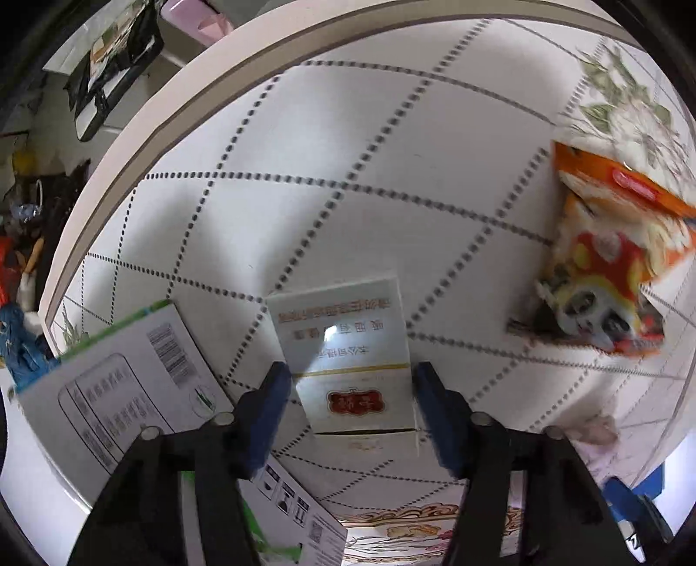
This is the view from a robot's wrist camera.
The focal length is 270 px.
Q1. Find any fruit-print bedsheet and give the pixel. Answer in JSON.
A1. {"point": null}

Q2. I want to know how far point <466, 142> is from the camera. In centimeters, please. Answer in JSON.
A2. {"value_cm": 6.9}

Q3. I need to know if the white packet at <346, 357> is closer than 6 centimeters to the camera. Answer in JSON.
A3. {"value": false}

